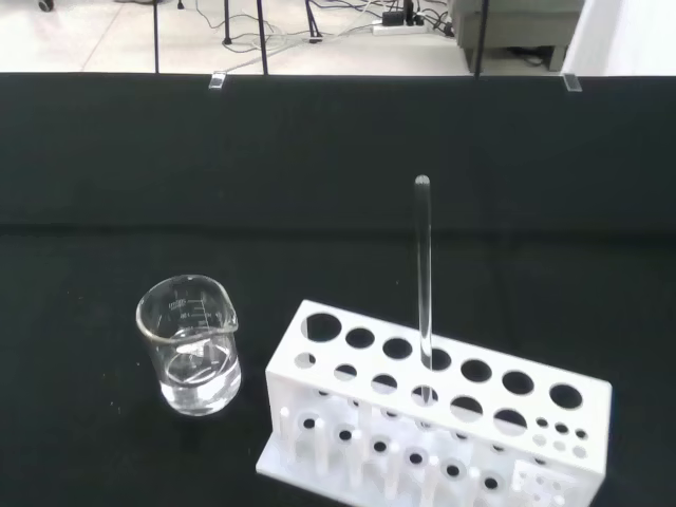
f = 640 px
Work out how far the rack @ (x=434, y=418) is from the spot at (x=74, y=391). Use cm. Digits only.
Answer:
30.9
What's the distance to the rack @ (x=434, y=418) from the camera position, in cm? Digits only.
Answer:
42.1
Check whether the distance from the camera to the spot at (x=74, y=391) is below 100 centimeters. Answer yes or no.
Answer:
Yes
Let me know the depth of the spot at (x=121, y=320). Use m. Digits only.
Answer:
0.600
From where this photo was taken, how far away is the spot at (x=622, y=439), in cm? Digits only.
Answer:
50.9
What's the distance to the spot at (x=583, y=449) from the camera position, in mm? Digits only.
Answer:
407
